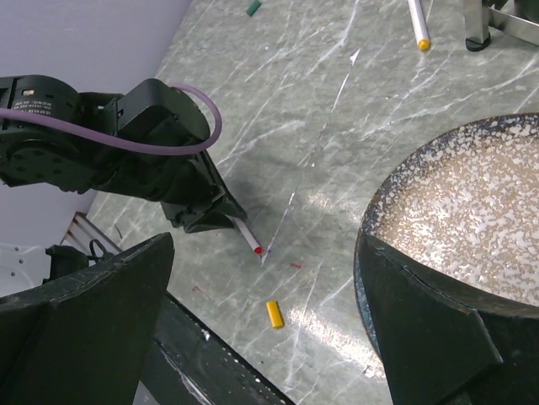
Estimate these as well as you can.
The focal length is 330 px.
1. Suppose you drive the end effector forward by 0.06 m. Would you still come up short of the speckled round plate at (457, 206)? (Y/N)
Y
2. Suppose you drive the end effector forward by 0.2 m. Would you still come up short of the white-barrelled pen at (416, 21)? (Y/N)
Y
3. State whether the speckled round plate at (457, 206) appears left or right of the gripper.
Right
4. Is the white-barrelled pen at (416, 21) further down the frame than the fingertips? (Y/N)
N
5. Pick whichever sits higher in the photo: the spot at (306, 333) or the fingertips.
The fingertips
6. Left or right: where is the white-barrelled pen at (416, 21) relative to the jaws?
Right
